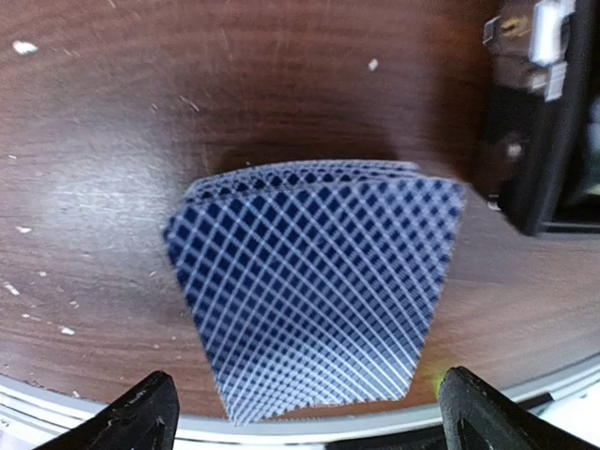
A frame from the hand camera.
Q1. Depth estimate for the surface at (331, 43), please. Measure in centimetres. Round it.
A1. 7 cm or so.

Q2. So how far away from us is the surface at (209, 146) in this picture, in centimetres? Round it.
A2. The camera is 8 cm from the surface at (209, 146).

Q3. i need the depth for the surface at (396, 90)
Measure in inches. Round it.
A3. 3 in from the camera.

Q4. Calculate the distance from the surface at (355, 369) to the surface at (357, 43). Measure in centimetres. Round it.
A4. Somewhere around 9 cm.

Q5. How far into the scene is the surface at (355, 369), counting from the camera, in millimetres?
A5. About 89 mm from the camera.

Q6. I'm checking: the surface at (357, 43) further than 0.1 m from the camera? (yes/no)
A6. No

